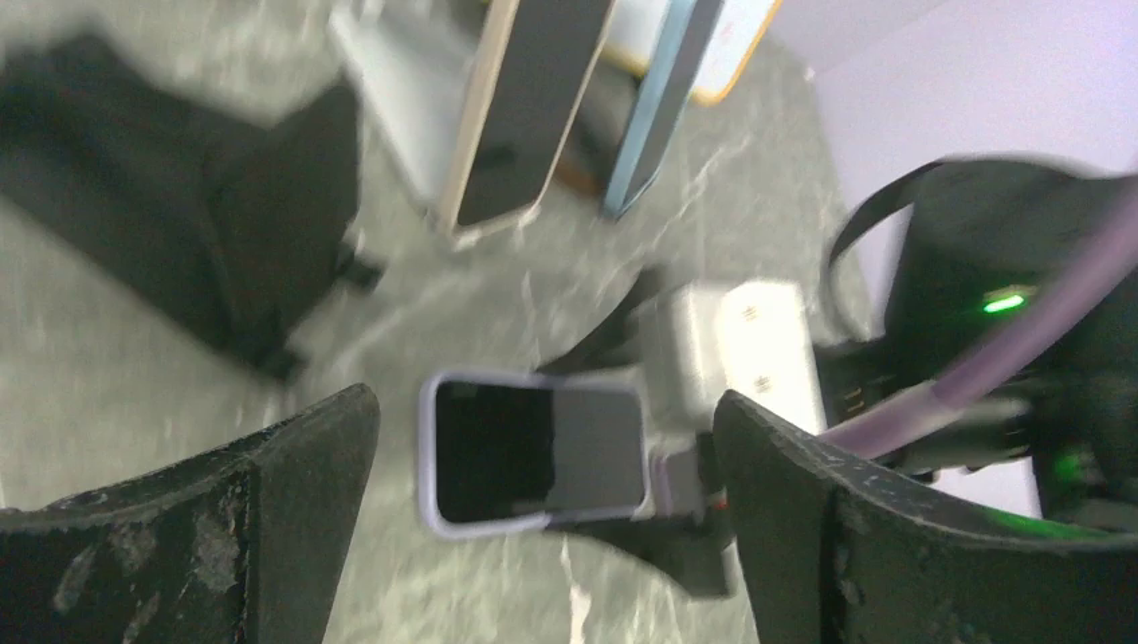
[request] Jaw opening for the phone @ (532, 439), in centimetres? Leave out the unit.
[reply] 8.0
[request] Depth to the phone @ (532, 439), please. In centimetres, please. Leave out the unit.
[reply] 30.3
